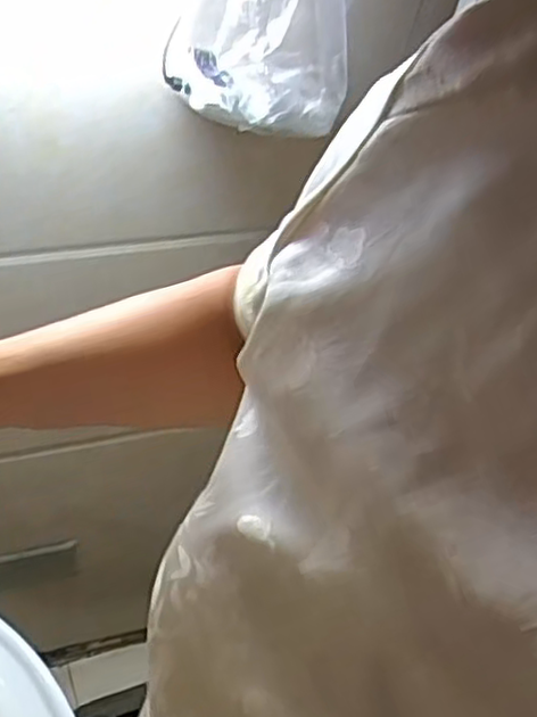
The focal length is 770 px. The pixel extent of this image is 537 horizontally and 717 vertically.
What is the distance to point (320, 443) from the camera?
0.209 meters

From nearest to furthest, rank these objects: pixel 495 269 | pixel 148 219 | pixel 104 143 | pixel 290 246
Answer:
pixel 495 269, pixel 290 246, pixel 104 143, pixel 148 219

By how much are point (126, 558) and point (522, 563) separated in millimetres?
1003

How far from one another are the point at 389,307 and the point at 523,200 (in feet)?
0.140

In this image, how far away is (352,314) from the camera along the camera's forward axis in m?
0.224

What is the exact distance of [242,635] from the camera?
0.224 metres

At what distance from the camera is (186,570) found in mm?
249

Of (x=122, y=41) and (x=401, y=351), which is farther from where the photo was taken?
(x=122, y=41)

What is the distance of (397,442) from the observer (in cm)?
20.0

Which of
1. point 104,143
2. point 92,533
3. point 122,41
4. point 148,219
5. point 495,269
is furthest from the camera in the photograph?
point 92,533

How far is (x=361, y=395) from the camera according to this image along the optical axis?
0.211m

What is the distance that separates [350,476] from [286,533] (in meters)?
0.031

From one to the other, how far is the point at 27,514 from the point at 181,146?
56.6cm

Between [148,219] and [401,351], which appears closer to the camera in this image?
[401,351]

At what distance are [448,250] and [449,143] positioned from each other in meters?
0.029

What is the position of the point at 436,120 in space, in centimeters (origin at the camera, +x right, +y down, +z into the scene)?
(4.4, -6.4, 21.7)

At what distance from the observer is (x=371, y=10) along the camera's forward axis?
70.5cm

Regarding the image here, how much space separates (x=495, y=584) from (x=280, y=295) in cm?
10.5

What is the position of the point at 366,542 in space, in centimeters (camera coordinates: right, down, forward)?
(2.3, 4.4, 19.1)

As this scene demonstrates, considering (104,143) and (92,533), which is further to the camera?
(92,533)

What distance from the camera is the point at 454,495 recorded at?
188 millimetres

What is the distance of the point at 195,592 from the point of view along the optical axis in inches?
9.43

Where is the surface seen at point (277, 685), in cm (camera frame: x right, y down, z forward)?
(0.1, 8.9, 21.2)
